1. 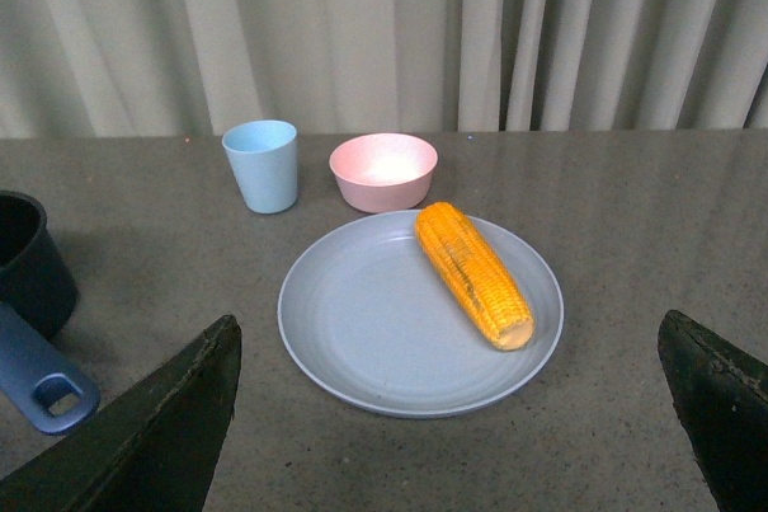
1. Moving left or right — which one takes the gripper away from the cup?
Right.
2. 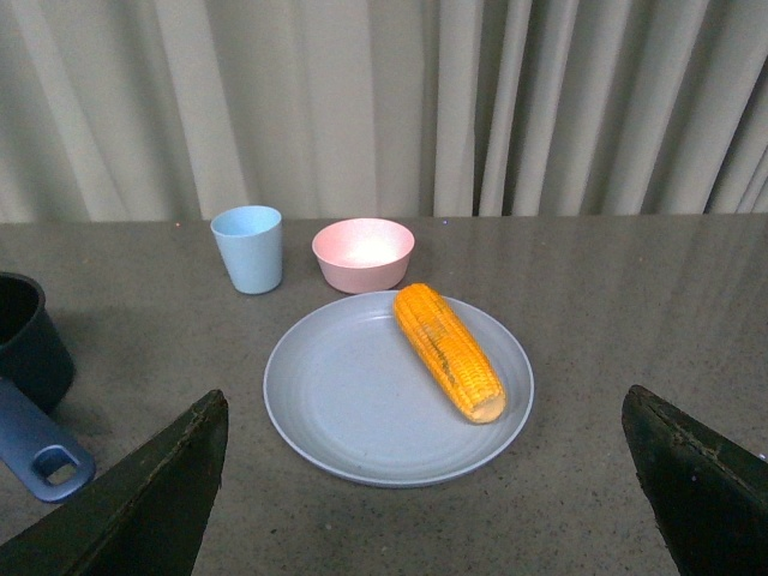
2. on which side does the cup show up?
Left.
